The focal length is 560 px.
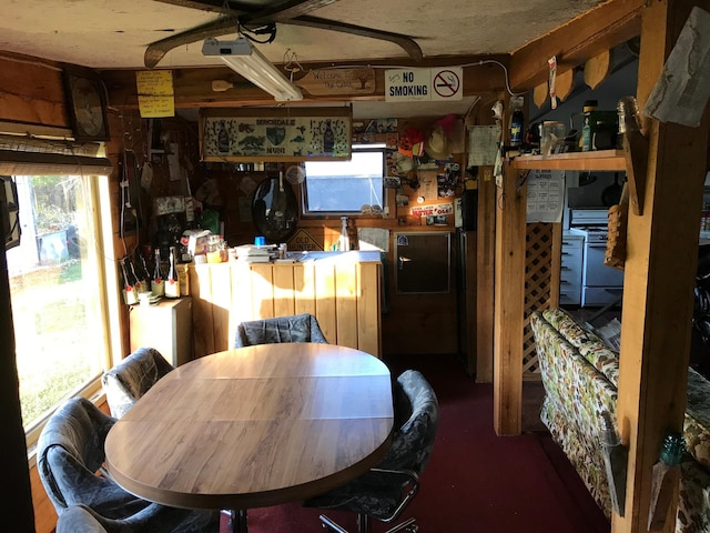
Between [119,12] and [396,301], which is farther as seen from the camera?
[396,301]

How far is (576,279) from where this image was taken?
669 centimetres

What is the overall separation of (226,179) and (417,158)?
5.64 ft

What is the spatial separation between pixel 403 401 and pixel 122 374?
1.28 meters

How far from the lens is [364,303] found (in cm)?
388

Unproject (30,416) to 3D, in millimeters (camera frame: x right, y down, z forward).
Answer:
(-1602, 742, 2762)

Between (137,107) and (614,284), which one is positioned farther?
(614,284)

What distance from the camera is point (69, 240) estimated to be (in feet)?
10.3

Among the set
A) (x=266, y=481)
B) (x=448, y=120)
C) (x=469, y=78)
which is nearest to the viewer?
(x=266, y=481)

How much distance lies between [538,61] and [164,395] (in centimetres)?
229

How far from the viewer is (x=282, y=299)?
3924 millimetres

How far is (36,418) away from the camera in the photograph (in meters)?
2.79

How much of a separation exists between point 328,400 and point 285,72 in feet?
6.23

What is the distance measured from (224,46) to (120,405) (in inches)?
62.9

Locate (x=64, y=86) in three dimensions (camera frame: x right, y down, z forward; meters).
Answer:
(-1.56, -0.97, 3.00)

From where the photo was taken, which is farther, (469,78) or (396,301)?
(396,301)

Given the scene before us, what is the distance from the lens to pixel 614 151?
1.80 meters

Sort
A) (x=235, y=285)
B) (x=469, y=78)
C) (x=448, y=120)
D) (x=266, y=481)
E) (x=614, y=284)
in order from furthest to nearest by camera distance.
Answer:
1. (x=614, y=284)
2. (x=448, y=120)
3. (x=235, y=285)
4. (x=469, y=78)
5. (x=266, y=481)

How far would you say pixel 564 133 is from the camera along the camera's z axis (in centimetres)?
257

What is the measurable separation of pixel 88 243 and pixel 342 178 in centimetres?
236

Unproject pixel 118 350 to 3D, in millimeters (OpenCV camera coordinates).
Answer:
(-1506, 533, 3557)

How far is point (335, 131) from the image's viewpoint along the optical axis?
383 cm

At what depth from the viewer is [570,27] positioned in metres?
2.30
